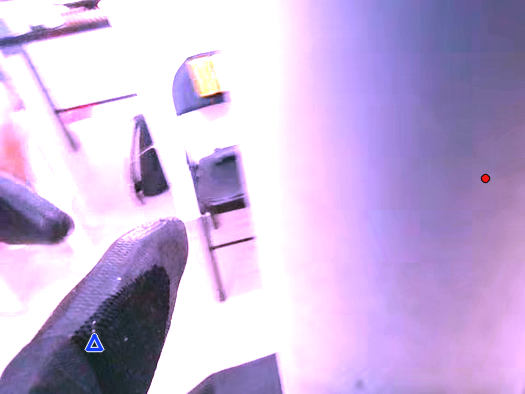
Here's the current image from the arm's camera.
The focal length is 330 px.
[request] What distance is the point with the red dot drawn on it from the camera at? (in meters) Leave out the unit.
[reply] 0.056
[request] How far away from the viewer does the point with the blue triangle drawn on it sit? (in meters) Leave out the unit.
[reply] 0.057
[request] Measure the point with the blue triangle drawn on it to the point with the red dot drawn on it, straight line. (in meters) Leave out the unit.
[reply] 0.073
